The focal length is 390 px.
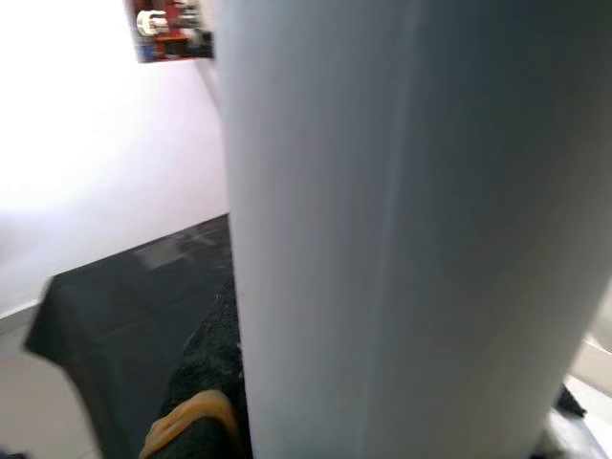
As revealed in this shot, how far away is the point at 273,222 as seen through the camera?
0.140ft

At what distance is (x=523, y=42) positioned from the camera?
3.1cm

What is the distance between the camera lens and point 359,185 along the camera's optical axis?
0.121 feet

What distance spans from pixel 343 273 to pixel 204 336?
0.127 ft

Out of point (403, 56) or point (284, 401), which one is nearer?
point (403, 56)

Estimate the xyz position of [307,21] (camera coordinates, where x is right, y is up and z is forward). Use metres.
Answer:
(0.000, 0.018, 0.034)

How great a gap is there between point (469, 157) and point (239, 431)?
5.3 centimetres

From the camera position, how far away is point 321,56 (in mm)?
34

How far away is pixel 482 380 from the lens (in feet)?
0.156

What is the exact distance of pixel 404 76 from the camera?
3.3 centimetres

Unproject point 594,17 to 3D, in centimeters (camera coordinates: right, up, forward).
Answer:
(2.3, 1.7, 3.1)

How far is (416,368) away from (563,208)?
2.4cm

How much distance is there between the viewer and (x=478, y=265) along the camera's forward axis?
1.60 inches

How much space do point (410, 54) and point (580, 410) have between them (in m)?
0.066

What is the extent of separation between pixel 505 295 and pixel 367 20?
0.105 ft

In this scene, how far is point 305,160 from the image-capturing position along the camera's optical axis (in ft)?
0.124

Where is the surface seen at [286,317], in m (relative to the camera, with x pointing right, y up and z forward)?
(-0.002, -0.011, 0.047)

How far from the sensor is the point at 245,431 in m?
0.060
